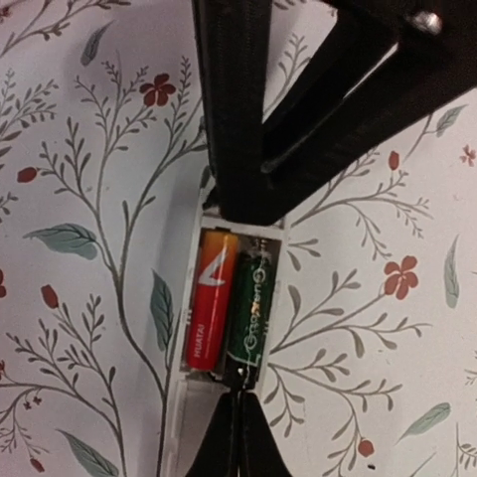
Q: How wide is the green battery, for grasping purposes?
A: ~0.4 in.
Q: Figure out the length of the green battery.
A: ~1.7 in.
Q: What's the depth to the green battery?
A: ~3.7 in.
